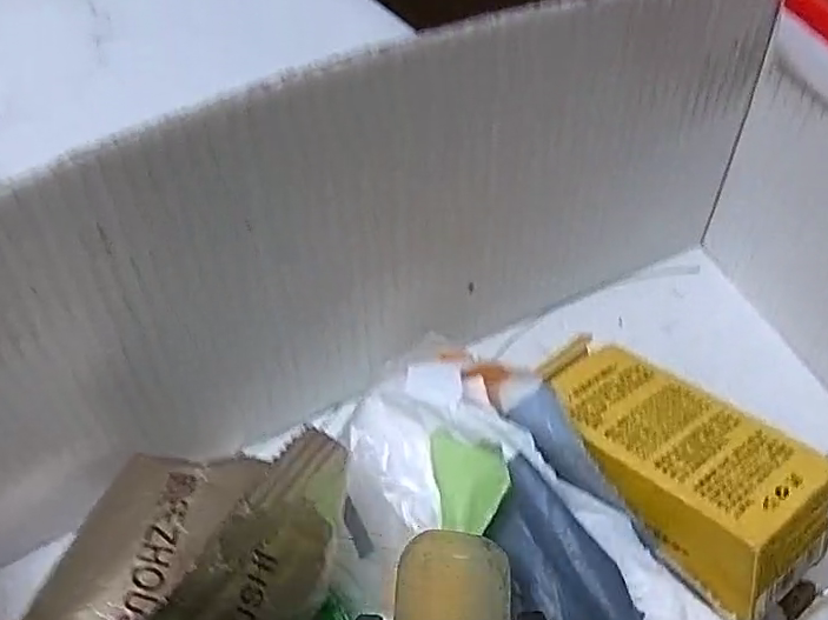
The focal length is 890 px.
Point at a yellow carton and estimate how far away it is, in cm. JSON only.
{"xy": [706, 479], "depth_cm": 17.9}
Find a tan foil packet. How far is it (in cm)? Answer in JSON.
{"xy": [187, 585], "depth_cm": 15.9}
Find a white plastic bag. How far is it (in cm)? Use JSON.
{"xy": [423, 432], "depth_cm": 18.8}
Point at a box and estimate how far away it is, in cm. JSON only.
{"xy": [246, 255], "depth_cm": 18.8}
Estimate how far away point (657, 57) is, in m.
0.20
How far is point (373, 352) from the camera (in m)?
0.24
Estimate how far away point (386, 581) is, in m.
0.19
